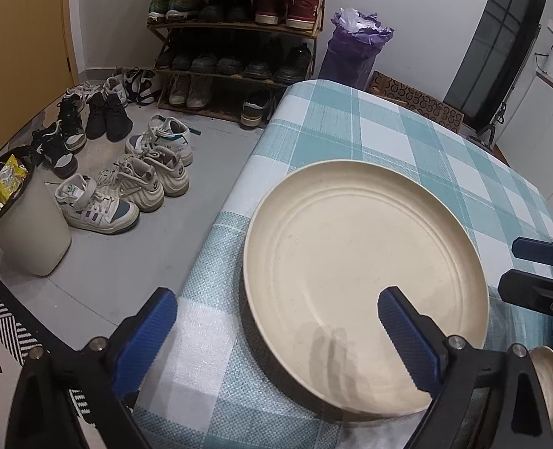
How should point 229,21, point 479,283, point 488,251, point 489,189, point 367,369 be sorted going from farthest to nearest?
point 229,21 > point 489,189 > point 488,251 > point 479,283 > point 367,369

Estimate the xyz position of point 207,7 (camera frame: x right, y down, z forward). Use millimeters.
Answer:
(-240, -739, 610)

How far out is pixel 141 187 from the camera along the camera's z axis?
633 millimetres

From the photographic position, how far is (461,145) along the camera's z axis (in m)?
0.359

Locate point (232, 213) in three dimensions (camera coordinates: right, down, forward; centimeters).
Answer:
(-3.3, -0.8, 18.9)

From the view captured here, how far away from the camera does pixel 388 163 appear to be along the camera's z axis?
0.876 feet

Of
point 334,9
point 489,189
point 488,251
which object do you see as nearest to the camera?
point 488,251

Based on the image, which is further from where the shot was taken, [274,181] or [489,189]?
[489,189]

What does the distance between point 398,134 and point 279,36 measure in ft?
2.776

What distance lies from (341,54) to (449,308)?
30.06 inches

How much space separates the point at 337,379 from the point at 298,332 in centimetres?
3.9

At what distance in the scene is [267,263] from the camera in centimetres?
15.7

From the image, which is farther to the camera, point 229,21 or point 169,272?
point 229,21

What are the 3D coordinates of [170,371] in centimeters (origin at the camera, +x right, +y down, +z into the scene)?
(-6.0, 8.3, 11.7)

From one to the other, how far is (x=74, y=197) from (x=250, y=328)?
2.181 ft

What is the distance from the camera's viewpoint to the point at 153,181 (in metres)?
0.643

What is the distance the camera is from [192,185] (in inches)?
30.64

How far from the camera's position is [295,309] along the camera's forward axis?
146 millimetres

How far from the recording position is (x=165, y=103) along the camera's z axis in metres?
1.009

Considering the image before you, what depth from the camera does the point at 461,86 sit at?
127.0 cm

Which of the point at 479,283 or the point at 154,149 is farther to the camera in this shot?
the point at 154,149

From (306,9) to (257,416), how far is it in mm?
930

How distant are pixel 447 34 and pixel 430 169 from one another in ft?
3.104
